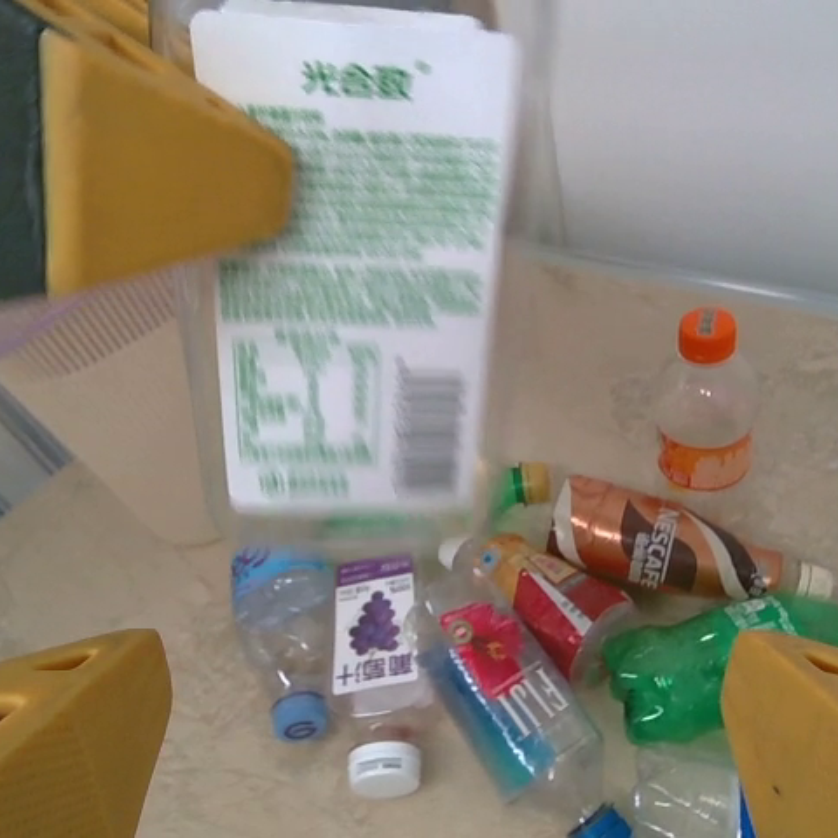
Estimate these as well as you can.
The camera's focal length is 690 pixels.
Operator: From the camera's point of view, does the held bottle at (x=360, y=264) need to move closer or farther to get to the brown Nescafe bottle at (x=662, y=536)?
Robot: farther
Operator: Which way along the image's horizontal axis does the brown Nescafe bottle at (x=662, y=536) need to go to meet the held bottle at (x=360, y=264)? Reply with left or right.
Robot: left
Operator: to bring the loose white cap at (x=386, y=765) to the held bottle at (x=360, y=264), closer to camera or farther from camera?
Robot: closer
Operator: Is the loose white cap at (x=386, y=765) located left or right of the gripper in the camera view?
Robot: left
